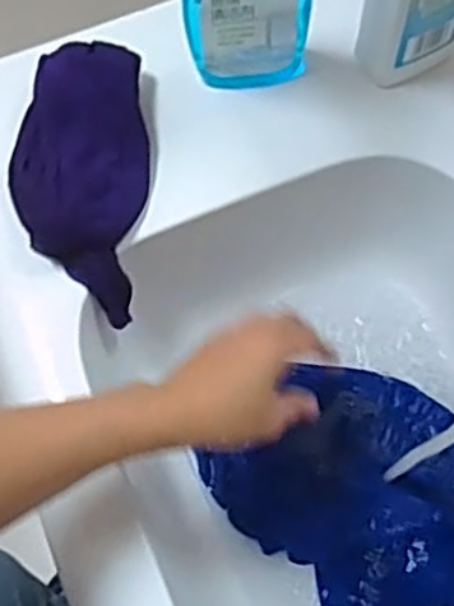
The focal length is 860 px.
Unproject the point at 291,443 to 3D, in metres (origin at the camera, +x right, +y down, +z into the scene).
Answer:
(0.052, 0.114, 0.704)

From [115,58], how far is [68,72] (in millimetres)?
38

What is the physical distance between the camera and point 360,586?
0.662 meters

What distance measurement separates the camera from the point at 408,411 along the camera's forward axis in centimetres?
70.6

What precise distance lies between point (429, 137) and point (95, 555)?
40.7 centimetres

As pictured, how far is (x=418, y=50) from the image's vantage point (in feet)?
2.166

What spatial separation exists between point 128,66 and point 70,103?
0.186 feet

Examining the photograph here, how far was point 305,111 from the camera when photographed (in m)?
0.709

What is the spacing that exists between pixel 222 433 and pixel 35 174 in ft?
0.834

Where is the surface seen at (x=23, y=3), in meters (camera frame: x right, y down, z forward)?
(-0.605, -0.893, 2.504)

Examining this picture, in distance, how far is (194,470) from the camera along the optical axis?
0.693 meters

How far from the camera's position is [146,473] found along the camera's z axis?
676 mm

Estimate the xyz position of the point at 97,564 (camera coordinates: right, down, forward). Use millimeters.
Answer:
(-86, 172, 573)

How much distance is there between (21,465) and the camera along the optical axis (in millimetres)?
456

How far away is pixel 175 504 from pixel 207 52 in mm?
352

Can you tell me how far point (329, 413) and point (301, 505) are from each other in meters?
0.077

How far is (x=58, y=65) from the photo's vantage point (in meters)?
0.659

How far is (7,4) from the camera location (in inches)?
98.32
